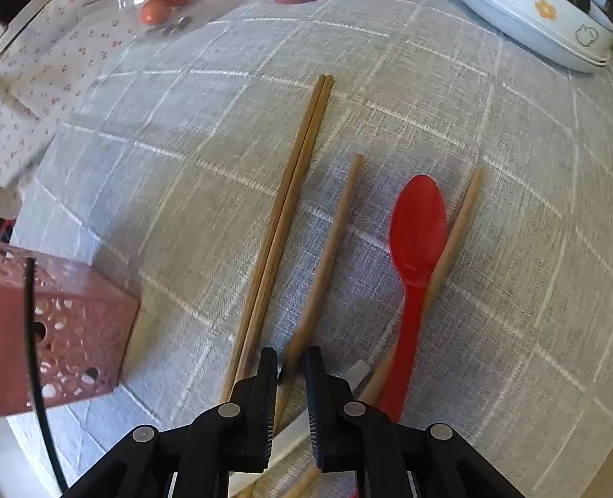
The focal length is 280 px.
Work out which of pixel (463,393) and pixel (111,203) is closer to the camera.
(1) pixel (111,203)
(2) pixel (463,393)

2

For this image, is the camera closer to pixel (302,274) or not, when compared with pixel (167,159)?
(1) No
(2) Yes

2

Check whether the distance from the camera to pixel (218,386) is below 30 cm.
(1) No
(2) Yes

2

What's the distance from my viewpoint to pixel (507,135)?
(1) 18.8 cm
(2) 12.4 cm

2

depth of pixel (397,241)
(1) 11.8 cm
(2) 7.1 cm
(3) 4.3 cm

1

